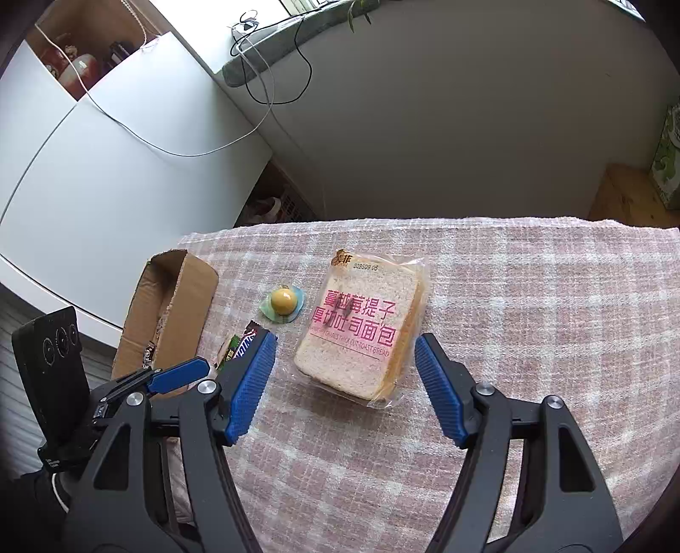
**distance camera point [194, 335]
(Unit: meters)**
About 0.295 meters.

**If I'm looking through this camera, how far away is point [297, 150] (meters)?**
About 0.682 meters.

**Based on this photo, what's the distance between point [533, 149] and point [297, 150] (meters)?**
About 0.625 meters.

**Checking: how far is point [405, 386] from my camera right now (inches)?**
About 7.2 inches.

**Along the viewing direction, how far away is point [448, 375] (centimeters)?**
About 8.2 centimeters.

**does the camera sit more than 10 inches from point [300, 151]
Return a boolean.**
True

